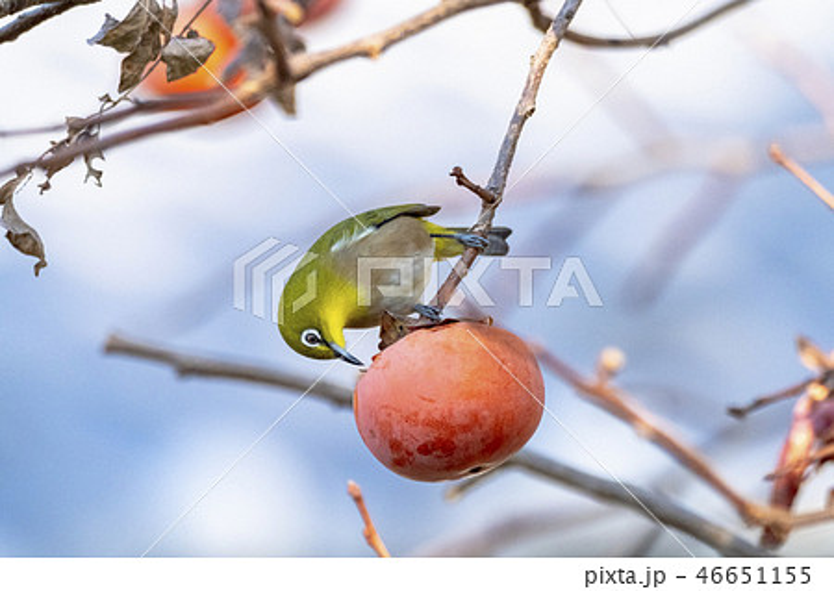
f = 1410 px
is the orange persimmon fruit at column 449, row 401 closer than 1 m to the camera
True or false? true
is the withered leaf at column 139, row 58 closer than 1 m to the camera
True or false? true
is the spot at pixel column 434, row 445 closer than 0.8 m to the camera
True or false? true
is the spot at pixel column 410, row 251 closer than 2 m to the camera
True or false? true
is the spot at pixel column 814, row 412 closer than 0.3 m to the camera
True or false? false
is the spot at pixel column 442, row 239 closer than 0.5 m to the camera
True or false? false
